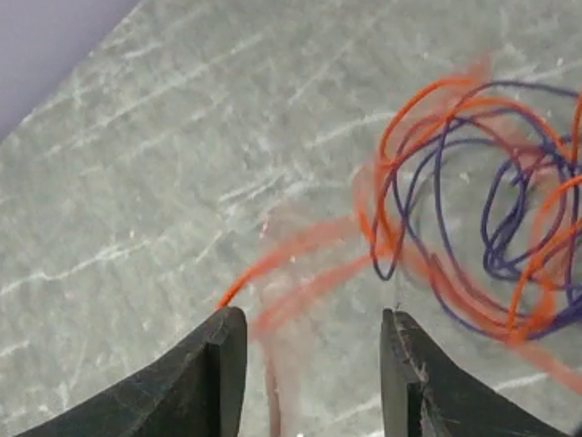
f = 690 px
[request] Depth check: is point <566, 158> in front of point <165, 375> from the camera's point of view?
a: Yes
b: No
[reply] b
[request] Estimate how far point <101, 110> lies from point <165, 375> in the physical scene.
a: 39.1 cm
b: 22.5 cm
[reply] a
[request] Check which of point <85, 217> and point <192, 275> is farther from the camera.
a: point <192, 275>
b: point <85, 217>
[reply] b
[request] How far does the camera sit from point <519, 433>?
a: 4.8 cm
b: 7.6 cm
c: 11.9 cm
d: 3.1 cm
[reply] b
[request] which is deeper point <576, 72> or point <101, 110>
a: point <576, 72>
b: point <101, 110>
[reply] b
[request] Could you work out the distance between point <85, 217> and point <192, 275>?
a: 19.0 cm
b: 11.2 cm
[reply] b
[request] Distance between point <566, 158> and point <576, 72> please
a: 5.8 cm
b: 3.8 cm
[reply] b
